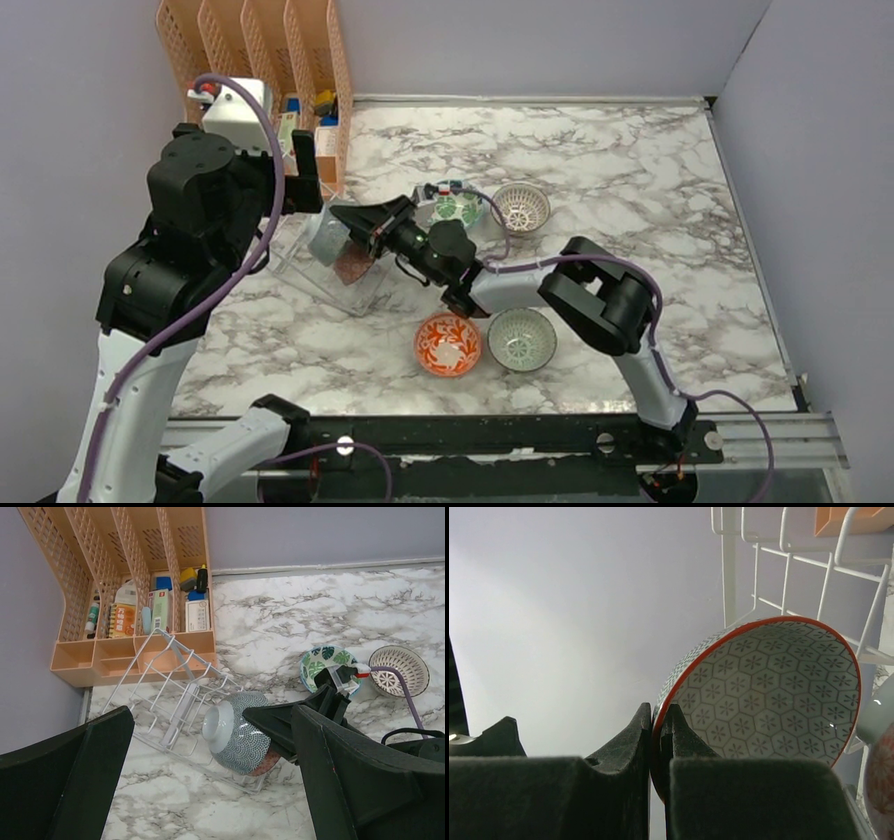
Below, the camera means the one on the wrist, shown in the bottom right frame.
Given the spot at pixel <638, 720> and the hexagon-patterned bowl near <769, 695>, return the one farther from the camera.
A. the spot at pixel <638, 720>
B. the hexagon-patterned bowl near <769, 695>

B. the hexagon-patterned bowl near <769, 695>

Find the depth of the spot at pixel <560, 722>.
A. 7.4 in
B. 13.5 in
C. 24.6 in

C. 24.6 in

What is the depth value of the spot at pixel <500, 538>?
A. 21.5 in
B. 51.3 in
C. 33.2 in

A. 21.5 in

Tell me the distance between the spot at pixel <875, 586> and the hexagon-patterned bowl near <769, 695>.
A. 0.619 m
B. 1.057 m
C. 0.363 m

C. 0.363 m

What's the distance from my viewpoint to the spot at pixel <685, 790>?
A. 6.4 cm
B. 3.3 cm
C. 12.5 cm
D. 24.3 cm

B. 3.3 cm

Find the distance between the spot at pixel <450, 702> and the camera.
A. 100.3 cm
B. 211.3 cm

B. 211.3 cm

